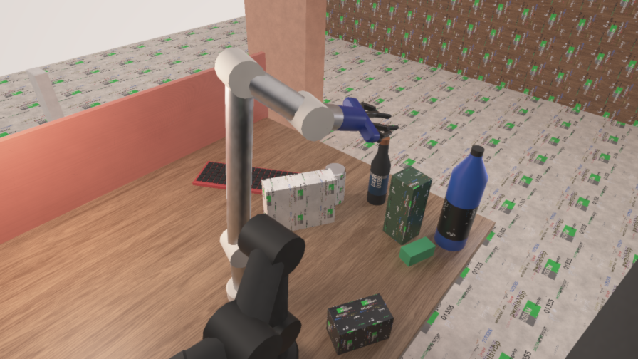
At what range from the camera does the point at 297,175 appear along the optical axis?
1117 mm

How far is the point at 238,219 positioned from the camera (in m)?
0.815

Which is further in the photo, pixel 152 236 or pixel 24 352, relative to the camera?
pixel 152 236

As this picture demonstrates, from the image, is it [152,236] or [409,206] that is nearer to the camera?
[409,206]

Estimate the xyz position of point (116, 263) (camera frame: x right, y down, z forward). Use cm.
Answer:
(-53.0, 22.1, 105.1)

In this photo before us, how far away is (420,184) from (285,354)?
0.517 m

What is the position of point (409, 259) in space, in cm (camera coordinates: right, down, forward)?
(23.8, 21.0, 105.5)

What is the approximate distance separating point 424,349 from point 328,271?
0.980 m

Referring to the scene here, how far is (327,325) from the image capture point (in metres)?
0.901

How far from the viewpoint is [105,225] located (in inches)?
45.88

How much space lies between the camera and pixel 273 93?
656 millimetres

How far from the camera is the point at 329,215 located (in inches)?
46.41

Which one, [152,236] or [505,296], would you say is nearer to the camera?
[152,236]

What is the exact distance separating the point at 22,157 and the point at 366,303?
955 mm

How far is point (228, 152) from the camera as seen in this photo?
0.736 m

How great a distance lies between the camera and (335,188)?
44.24 inches

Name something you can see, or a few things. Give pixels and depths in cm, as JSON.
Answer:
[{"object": "bottle", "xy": [379, 174], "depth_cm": 119.9}, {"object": "block", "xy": [416, 251], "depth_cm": 106.5}, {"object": "box", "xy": [406, 204], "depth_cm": 105.3}]

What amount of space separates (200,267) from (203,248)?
2.71 inches
